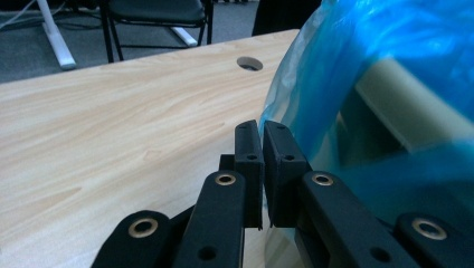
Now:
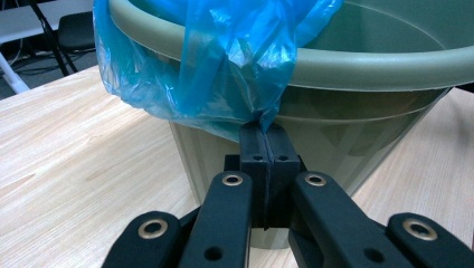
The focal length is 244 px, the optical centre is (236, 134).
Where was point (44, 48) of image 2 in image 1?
[88, 5]
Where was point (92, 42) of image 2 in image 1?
[145, 17]
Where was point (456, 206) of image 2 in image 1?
out of view
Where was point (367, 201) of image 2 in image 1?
out of view
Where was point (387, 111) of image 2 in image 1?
out of view
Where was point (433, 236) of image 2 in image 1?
on the gripper
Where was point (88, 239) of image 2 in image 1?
out of view
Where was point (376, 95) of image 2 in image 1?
out of view
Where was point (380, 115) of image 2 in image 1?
out of view
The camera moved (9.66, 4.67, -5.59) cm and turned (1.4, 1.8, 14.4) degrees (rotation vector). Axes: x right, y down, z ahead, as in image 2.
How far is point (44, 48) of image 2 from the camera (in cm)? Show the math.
Same point in image 1: (88, 5)
Lens distortion: small
With the camera's turn undone = (88, 5) rotated by (-1.4, -1.8, -14.4) degrees = (52, 52)
Disparity in x = 52 - 44 = 8 px, too small to triangulate
Depth ≈ 169.1 cm
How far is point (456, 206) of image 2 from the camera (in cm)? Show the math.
Same point in image 1: out of view, so can't triangulate
Depth ≈ 26.0 cm
